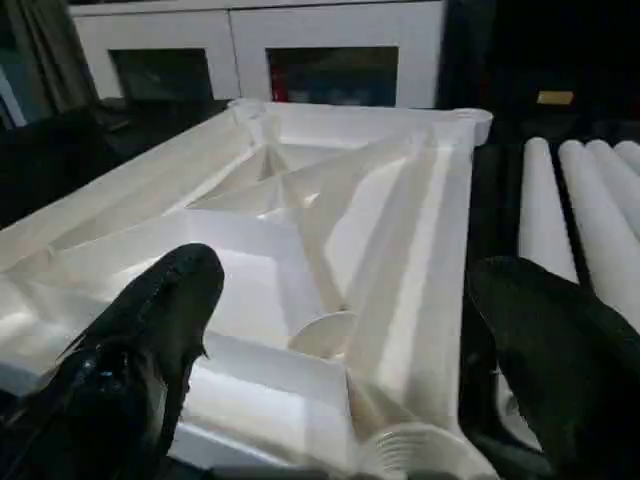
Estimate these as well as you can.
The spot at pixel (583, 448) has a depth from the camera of 6.4 cm.
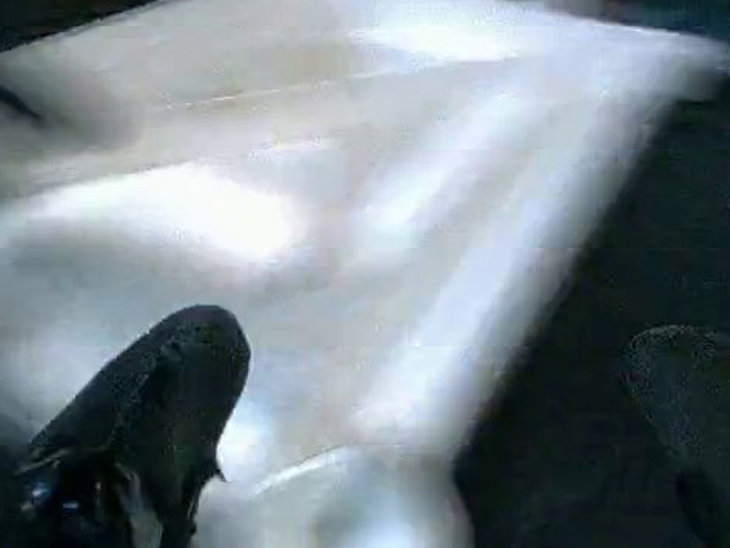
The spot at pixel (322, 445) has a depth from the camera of 20.4 cm.
